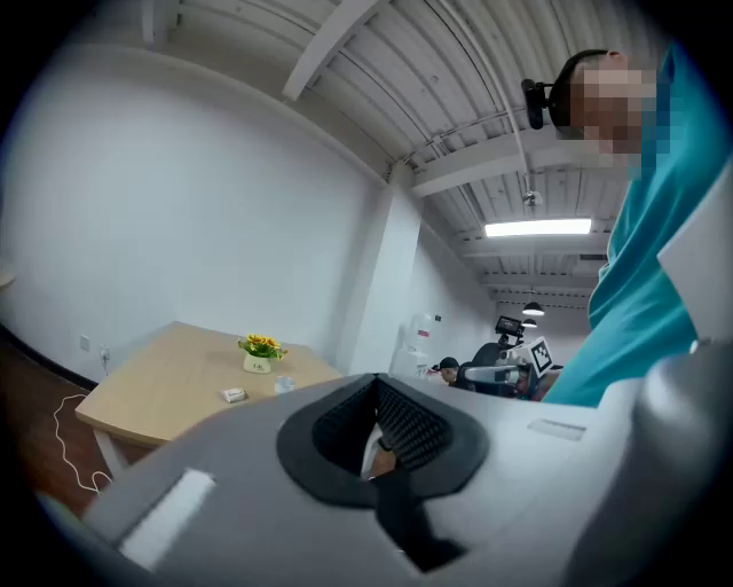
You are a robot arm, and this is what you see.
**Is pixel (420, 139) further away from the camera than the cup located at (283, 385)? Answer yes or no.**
Yes

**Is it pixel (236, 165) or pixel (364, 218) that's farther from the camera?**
Pixel (364, 218)

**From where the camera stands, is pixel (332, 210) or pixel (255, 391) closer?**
Pixel (255, 391)

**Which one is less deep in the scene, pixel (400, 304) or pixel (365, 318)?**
Pixel (365, 318)

